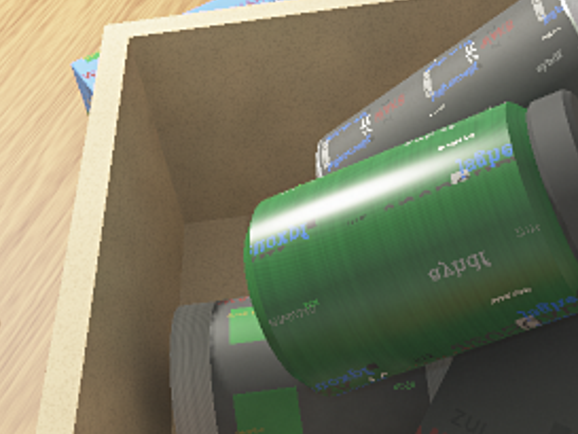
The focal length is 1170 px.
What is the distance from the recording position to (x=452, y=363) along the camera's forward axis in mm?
409

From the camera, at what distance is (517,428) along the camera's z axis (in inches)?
15.47

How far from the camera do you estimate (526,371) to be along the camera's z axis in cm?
40.0

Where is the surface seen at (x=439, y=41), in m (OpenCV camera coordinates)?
(0.068, -0.079, 0.518)

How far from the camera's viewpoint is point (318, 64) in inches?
20.67

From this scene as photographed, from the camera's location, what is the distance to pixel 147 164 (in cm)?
52.0

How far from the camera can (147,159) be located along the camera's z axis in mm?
521

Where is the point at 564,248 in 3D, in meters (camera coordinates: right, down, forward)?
(0.083, 0.010, 0.349)

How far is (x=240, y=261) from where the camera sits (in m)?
0.569

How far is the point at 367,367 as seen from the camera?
382 mm

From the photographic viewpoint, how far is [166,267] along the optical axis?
0.534 m
